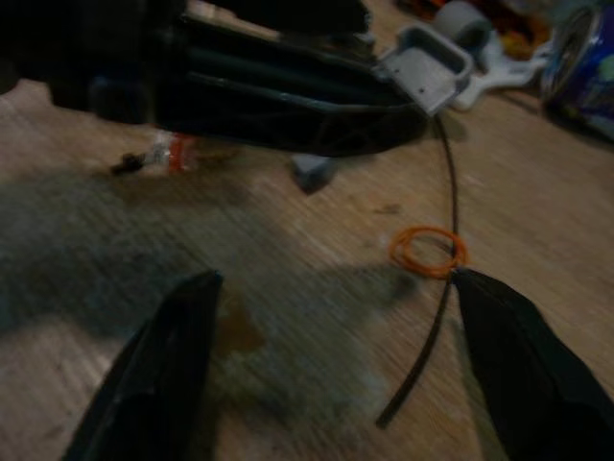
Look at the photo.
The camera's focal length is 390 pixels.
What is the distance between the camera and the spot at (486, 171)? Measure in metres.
The camera is 0.179 m from the spot at (486, 171).
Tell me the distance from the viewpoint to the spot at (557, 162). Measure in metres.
The depth is 0.193 m.
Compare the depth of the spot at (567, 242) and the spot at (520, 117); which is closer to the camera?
The spot at (567, 242) is closer to the camera.
